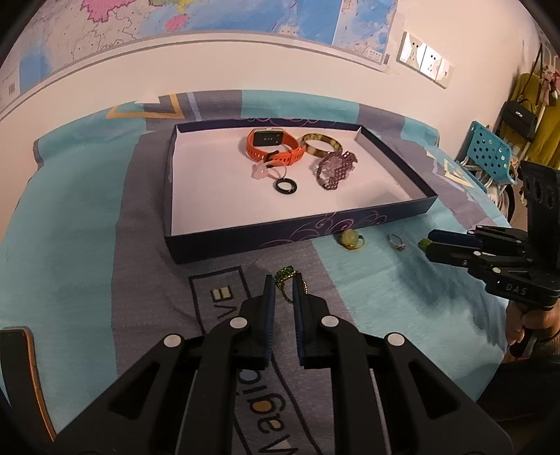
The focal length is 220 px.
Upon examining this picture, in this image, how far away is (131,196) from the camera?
0.175 m

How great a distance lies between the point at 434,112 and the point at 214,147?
2.149ft

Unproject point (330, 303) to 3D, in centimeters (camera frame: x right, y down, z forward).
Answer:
(3.5, 5.6, 14.5)

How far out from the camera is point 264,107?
0.338 meters

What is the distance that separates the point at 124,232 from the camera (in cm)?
14.9

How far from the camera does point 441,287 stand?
167 mm

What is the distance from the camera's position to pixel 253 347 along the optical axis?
0.227 ft

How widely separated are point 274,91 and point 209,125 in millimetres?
164

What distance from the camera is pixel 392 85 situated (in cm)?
38.4

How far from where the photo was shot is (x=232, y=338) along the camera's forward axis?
0.070m

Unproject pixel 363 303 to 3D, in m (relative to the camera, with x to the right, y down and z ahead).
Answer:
(0.062, 0.059, 0.148)

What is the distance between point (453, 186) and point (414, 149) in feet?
0.400

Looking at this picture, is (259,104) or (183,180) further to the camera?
(259,104)

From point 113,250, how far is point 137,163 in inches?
4.92

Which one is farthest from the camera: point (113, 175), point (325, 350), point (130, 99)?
point (130, 99)

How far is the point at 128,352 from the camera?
0.092 m
